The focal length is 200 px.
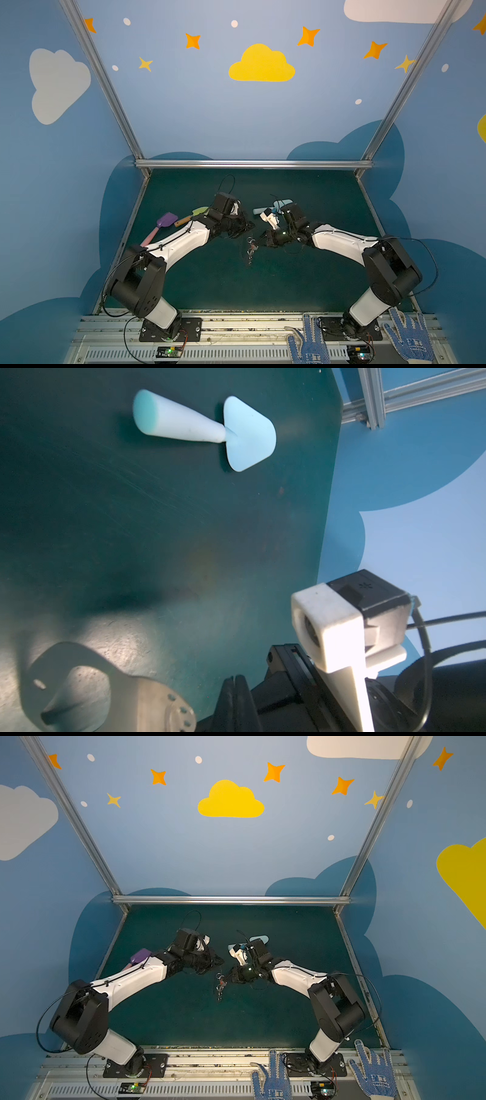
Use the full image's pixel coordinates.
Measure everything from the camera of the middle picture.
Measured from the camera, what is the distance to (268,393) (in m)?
0.318

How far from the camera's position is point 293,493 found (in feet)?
1.383

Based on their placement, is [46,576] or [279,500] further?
[279,500]

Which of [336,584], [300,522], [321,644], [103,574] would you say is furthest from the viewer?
[300,522]

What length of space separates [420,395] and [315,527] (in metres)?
0.352

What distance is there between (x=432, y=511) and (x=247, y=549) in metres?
0.497

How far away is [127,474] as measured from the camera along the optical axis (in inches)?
6.70

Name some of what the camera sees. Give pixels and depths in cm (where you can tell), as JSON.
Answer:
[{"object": "pale blue toy shovel", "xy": [204, 427], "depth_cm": 20.1}, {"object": "plate", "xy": [123, 692]}]

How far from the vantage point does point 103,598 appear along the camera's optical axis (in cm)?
16.2

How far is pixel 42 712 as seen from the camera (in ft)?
0.437

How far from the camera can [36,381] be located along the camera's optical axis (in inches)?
4.97

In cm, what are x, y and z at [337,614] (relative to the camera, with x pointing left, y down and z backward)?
(-4.3, 2.8, -9.4)

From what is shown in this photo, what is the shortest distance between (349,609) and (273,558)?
0.950 ft

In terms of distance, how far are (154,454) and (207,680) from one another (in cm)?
26.8

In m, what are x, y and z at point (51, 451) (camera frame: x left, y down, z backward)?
(0.125, -0.060, -0.133)

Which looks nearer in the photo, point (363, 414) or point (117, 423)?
point (117, 423)

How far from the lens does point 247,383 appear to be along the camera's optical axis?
278 mm

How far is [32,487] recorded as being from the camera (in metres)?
0.126
